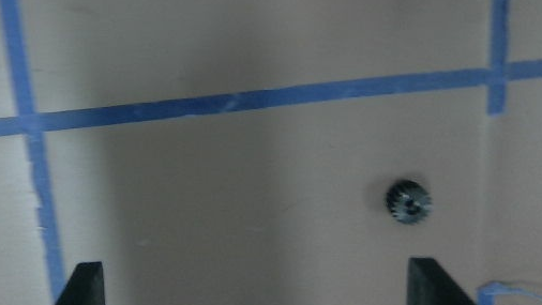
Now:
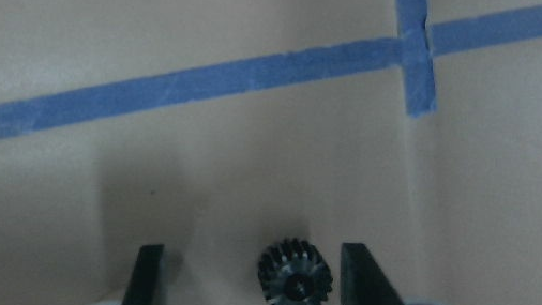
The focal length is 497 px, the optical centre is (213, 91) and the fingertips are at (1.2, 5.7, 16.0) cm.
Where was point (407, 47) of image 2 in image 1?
[491, 74]
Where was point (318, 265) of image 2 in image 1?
[425, 196]
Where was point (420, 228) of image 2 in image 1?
[484, 182]
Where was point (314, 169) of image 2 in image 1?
[426, 141]
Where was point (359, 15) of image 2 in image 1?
[466, 54]
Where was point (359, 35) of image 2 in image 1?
[464, 66]
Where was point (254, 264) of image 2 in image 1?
[385, 192]
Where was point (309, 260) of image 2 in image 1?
[419, 192]
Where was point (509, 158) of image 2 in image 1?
out of view
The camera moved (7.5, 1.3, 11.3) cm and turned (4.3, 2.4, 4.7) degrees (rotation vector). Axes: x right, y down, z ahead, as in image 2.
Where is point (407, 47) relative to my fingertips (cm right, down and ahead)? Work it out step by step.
Same point in image 1: (491, 74)
Lens distortion: small
Corrected for the turn = (491, 74) rotated by (-4.3, -2.4, -4.7) degrees = (463, 90)
Shift in x = 463 − 407 = 56 px
Pixels from centre = 463 − 213 = 250 px
Depth = (focal length × move right − pixels from centre × move ahead) / shift = (497 × 7.5 − 250 × 11.3) / 56 = (3727.5 − 2825) / 56 = 902.5 / 56 = 16.1 cm
Right of the camera = (x − centre x) × depth / focal length = (407 − 213) × 16.1 / 497 = 6.3 cm
Down from the camera = (y − centre y) × depth / focal length = (47 − 91) × 16.1 / 497 = -1.4 cm
Offset = (right, down, depth) − fingertips = (6.3, -1.4, 16.1) − (1.2, 5.7, 16.0) = (5.1, -7.1, 0.1) cm
Between the fingers? no
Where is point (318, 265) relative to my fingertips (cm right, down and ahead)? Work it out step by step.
Same point in image 1: (425, 196)
Lens distortion: small
Corrected for the turn = (425, 196) rotated by (-4.3, -2.4, -4.7) degrees = (414, 216)
Shift in x = 414 − 318 = 96 px
Pixels from centre = 414 − 213 = 201 px
Depth = (focal length × move right − pixels from centre × move ahead) / shift = (497 × 7.5 − 201 × 11.3) / 96 = (3727.5 − 2271.3) / 96 = 1456.2 / 96 = 15.2 cm
Right of the camera = (x − centre x) × depth / focal length = (318 − 213) × 15.2 / 497 = 3.2 cm
Down from the camera = (y − centre y) × depth / focal length = (265 − 91) × 15.2 / 497 = 5.3 cm
Offset = (right, down, depth) − fingertips = (3.2, 5.3, 15.2) − (1.2, 5.7, 16.0) = (2.0, -0.4, -0.8) cm
Between the fingers? yes
